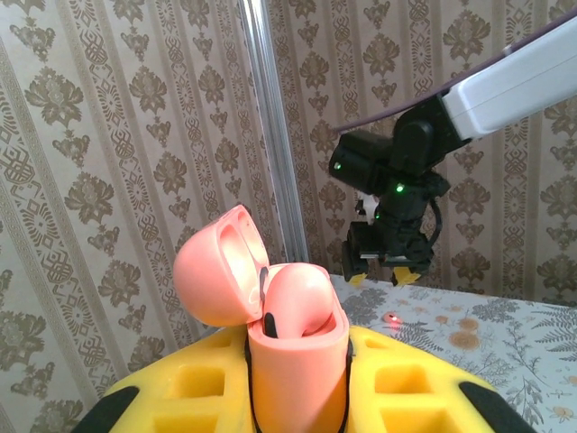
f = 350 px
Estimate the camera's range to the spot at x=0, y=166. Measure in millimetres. Looks like 406 millimetres.
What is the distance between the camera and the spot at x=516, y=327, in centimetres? Maybe 51.9 centimetres.
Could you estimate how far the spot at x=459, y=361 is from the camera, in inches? Roughly 18.8 inches from the viewpoint.
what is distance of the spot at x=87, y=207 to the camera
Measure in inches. About 19.2 inches from the camera.
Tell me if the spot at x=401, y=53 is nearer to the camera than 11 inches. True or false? false
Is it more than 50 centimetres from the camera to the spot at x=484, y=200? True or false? true
